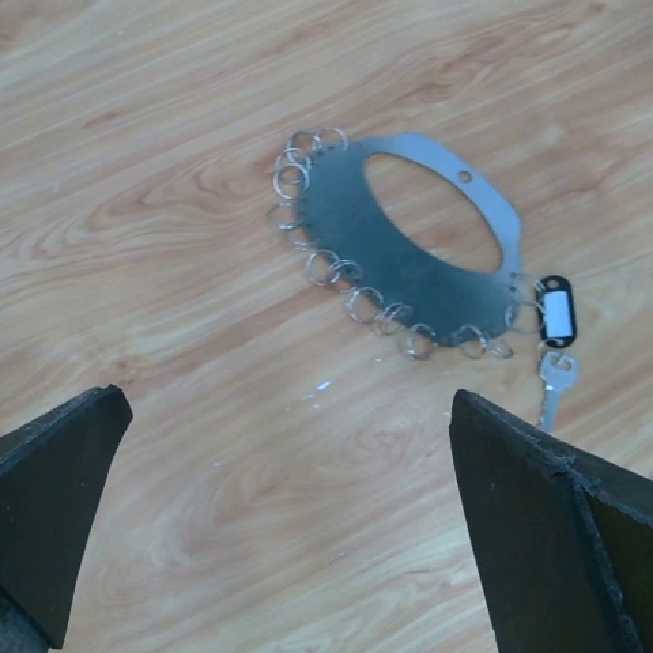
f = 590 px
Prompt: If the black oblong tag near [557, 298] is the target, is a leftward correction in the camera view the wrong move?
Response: yes

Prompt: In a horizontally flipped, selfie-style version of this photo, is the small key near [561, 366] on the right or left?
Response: left

